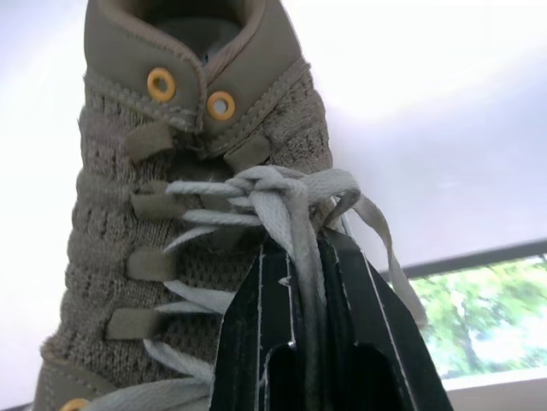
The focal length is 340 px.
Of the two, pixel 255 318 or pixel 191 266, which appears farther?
pixel 191 266

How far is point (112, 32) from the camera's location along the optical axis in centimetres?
9.2

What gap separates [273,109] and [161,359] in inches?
3.06

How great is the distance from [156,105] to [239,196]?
40mm

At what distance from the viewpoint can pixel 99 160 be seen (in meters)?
0.102

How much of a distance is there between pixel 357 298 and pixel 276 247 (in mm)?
22

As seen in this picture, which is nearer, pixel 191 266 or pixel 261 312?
pixel 261 312

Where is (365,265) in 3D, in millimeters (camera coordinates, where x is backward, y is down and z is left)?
(-72, 13, -20)

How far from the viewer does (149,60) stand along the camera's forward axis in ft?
0.310

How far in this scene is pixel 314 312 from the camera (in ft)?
0.226

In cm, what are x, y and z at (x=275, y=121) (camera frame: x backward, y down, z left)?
(-10.5, -2.7, -0.1)

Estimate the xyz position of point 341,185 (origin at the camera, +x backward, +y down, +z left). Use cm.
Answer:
(-8.0, -0.5, -1.6)

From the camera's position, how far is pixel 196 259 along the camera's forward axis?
0.340ft

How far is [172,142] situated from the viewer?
0.336 ft

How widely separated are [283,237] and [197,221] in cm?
3.0

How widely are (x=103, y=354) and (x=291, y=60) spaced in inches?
4.06

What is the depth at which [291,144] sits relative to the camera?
106 mm

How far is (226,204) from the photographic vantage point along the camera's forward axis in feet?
0.298

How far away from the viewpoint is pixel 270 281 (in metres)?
0.067

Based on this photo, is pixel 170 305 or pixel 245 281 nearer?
pixel 245 281
